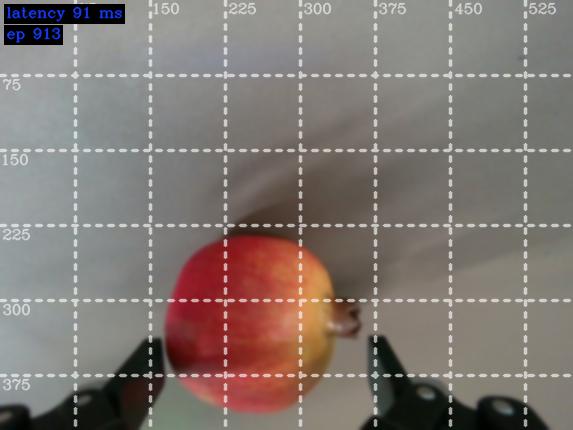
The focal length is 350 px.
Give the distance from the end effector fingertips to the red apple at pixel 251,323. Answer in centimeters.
Around 4.1 centimetres
